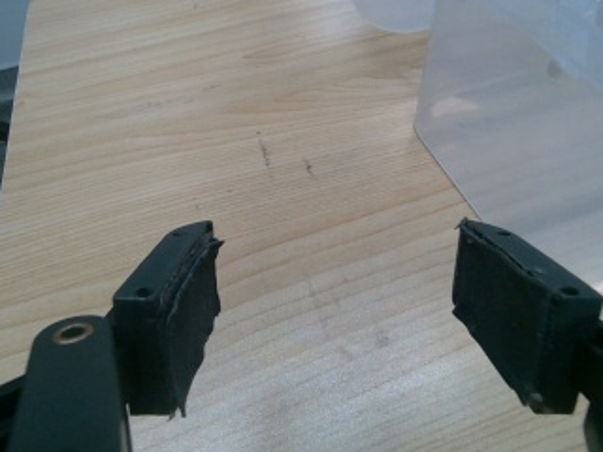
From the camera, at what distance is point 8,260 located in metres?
0.20

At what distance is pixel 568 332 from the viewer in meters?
0.07

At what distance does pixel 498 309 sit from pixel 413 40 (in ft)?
0.84

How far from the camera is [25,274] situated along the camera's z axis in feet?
0.64

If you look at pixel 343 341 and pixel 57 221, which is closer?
pixel 343 341

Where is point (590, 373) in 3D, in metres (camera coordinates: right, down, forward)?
(0.049, 0.025, 0.070)

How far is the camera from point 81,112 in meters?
0.27

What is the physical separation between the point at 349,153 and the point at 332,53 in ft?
0.32

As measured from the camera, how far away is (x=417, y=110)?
0.751 feet

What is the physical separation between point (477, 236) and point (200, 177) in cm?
16.4

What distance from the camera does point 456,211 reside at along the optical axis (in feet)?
0.67

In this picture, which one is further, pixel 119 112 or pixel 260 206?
pixel 119 112

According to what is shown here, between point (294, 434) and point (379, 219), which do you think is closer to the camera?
point (294, 434)

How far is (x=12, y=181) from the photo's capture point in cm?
23.3

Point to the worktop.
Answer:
[206,142]

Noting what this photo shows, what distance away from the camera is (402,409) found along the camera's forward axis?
0.500 feet

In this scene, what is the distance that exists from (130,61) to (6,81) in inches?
52.15

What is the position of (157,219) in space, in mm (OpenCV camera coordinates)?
(-75, -3, 211)
